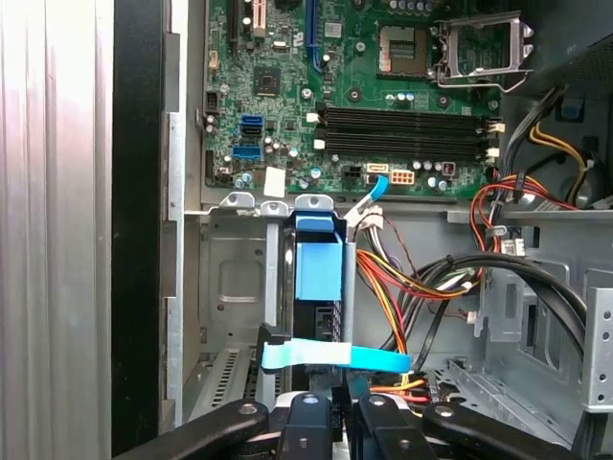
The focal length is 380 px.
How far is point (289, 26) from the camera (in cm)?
30.7
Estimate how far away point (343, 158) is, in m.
0.31
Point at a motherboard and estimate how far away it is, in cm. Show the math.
Location: (324, 96)
Endpoints: (205, 97), (499, 99)
Size in the image = √((499 − 205)² + (99 − 97)²) = 294 px
True size ≈ 24.5 cm
Distance from the camera = focal length × true size ÷ size in the image = 380 × 24.5 ÷ 294 = 31.7 cm
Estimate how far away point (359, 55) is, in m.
0.31
